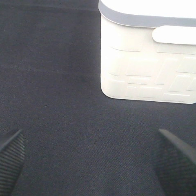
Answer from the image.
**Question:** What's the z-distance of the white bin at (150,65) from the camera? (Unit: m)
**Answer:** approximately 0.341m

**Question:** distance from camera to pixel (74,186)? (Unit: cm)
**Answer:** approximately 33.2cm

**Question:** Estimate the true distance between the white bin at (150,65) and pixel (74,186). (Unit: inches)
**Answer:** approximately 9.1in

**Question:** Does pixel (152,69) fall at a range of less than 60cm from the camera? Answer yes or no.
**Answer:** yes

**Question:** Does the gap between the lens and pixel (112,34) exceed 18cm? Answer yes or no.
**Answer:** yes

